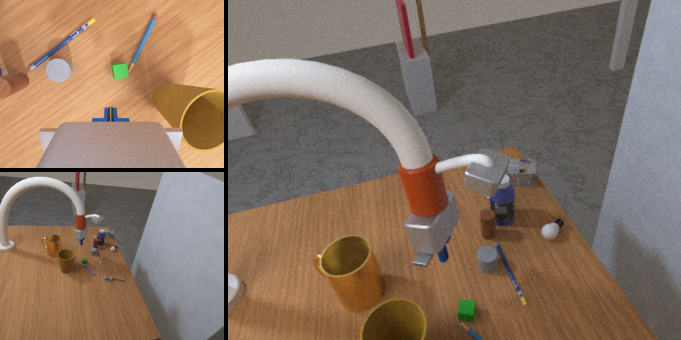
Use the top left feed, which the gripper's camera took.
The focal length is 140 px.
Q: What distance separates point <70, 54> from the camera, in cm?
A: 24.5 centimetres.
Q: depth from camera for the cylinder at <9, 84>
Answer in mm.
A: 185 millimetres.
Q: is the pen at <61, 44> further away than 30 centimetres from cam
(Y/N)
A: N.
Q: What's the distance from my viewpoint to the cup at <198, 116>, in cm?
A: 24.2 centimetres.
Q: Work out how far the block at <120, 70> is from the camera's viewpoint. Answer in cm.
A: 24.1 centimetres.
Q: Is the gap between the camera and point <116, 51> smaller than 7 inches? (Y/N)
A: N.
